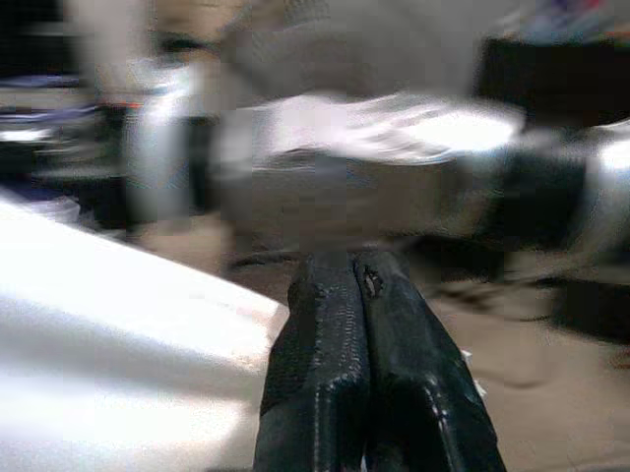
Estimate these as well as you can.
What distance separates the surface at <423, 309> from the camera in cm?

approx. 6.8 cm

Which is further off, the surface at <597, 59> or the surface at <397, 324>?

the surface at <597, 59>

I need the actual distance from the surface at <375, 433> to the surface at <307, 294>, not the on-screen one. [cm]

approx. 2.4 cm

